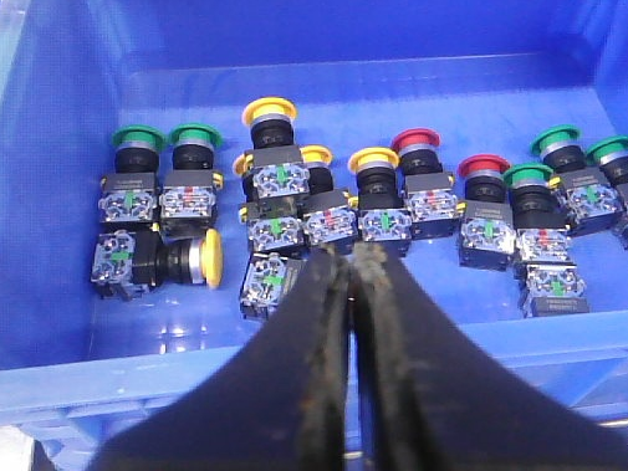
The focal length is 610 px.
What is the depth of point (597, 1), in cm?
50.4
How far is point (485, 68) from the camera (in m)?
0.540
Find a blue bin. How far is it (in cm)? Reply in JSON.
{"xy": [488, 13], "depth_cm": 51.0}
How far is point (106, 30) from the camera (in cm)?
45.8
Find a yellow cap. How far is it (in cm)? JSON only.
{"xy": [264, 106], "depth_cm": 42.5}
